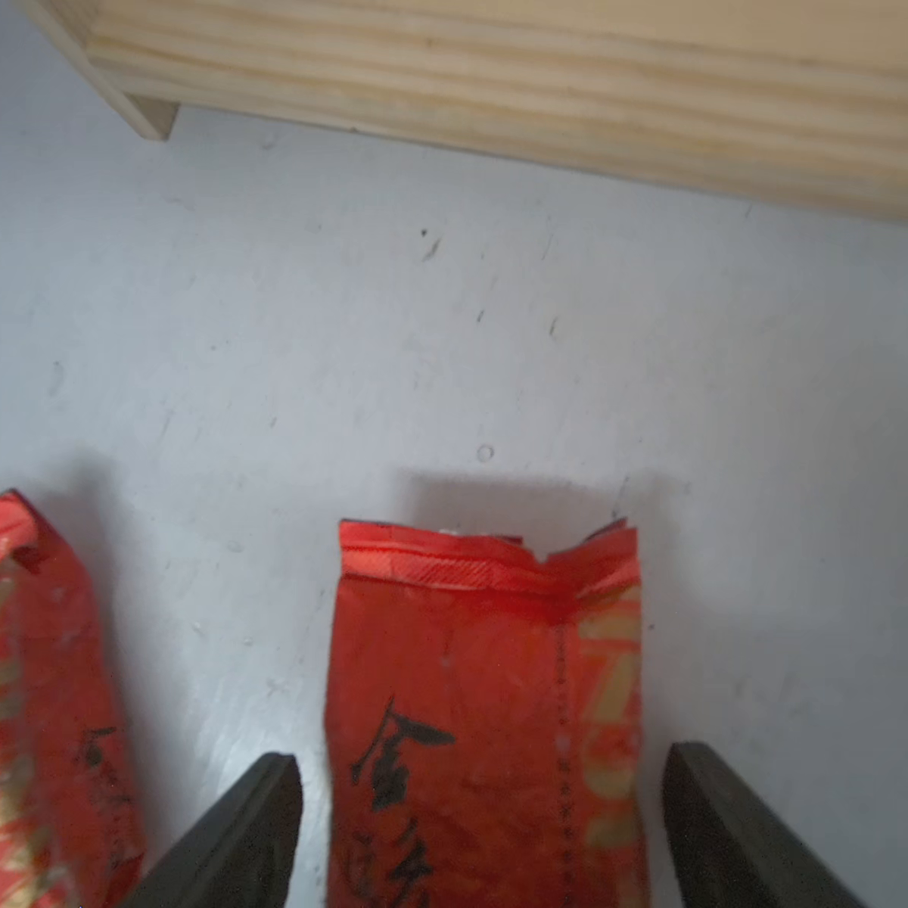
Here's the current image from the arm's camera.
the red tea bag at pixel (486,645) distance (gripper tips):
2.7 centimeters
